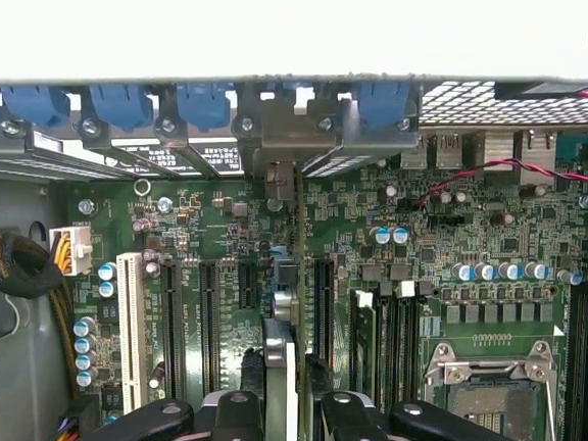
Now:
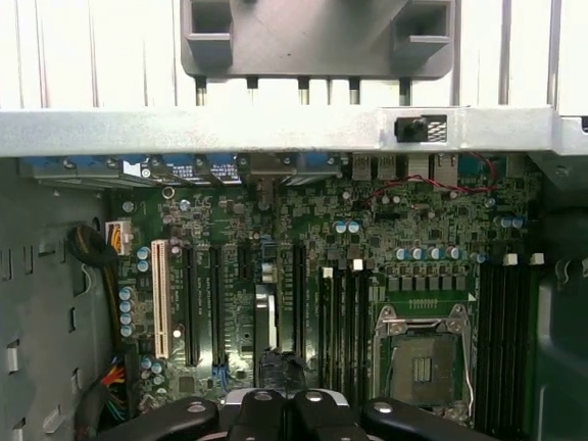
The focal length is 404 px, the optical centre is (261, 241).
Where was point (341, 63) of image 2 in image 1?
hidden
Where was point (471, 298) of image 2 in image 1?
[557, 332]
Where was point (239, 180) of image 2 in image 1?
[241, 169]
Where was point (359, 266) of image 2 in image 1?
[410, 291]
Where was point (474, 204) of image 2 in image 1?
[564, 204]
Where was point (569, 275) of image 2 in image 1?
out of view
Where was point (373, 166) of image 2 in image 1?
[429, 150]
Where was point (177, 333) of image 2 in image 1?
[154, 382]
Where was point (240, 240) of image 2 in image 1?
[242, 253]
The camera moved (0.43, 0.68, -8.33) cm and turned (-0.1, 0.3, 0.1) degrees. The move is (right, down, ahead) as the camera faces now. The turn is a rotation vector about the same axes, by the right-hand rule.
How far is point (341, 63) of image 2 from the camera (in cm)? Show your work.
In image 1: hidden, so can't triangulate
Depth by eye ≈ 30.7 cm
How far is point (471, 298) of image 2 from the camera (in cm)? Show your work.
In image 1: (557, 332)
Lens distortion: small
Without the rotation = (557, 332) rotated by (0.1, -0.3, -0.1) degrees = (554, 330)
Shift in x = 554 − 471 = 83 px
Pixels from centre = 554 − 261 = 293 px
Depth = (focal length × move right − pixels from centre × move ahead) ÷ shift = (404 × 0.43 − 293 × (-8.33)) ÷ 83 = (173.72 − (-2440.69)) ÷ 83 = 2614.41 ÷ 83 = 31.5 cm
